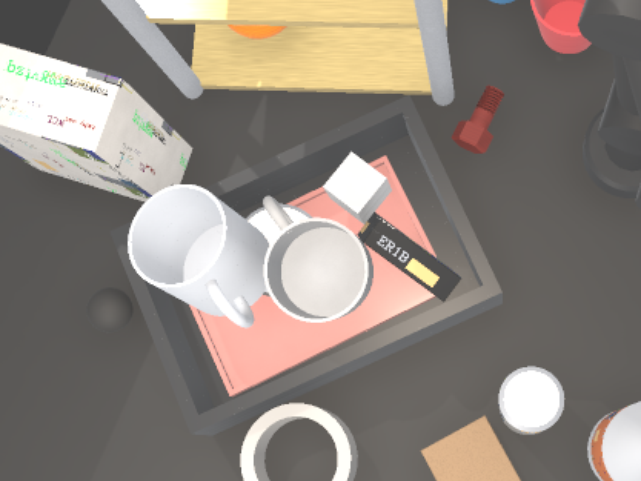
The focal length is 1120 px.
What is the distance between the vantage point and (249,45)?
111.7cm

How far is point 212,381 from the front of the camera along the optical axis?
3.500 ft

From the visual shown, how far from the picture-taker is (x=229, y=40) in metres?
1.121

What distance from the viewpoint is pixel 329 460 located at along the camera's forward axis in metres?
1.038

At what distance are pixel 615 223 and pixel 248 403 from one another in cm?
38.0

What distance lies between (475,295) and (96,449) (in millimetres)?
393

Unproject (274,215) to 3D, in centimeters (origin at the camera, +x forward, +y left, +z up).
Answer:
(95.1, 3.9, 2.1)

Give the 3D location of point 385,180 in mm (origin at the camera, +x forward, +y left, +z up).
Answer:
(998, -58, 54)

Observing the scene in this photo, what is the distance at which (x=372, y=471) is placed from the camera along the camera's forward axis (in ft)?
3.379

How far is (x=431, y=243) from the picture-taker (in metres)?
1.059

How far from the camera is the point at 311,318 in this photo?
933 mm

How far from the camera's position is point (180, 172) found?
3.622ft

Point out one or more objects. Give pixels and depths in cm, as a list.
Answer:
- mug (191,243): 104.5 cm
- cube (357,188): 100.1 cm

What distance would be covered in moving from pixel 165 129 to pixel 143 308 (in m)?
0.163
